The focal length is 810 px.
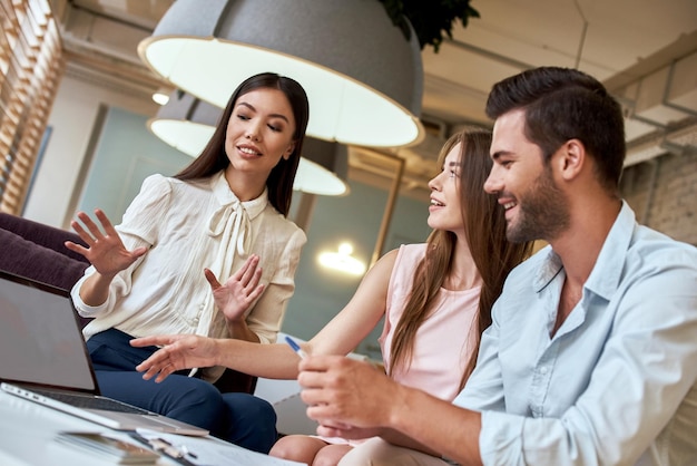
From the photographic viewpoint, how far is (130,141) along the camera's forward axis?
8.50 metres

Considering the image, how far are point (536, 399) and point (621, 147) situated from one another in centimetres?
45

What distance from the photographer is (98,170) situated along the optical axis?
8.36 metres

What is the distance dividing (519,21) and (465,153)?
4160 mm

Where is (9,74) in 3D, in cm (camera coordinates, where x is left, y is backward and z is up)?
(208, -496, 97)

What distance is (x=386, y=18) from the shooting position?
2.45 meters

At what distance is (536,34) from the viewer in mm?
5973

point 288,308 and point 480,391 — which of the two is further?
point 288,308

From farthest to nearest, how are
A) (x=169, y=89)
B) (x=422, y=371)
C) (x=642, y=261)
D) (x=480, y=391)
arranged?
(x=169, y=89) → (x=422, y=371) → (x=480, y=391) → (x=642, y=261)

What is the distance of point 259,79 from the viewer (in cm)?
223

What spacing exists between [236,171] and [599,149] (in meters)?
1.14

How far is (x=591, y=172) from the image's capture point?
135cm

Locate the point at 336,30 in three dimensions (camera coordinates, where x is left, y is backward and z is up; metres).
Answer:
(0.03, -2.27, 0.57)

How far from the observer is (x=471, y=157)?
77.5 inches

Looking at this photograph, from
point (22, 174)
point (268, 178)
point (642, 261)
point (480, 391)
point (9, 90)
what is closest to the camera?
point (642, 261)

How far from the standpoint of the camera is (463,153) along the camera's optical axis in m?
1.98

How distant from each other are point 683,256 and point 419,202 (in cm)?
751

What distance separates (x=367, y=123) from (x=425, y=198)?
5.91 m

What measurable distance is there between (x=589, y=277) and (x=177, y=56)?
1.85 meters

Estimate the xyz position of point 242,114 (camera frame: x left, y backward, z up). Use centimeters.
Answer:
(29, -220, 32)

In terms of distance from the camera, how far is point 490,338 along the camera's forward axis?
1549 millimetres

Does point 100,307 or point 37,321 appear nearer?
point 37,321

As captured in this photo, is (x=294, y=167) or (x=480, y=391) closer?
(x=480, y=391)
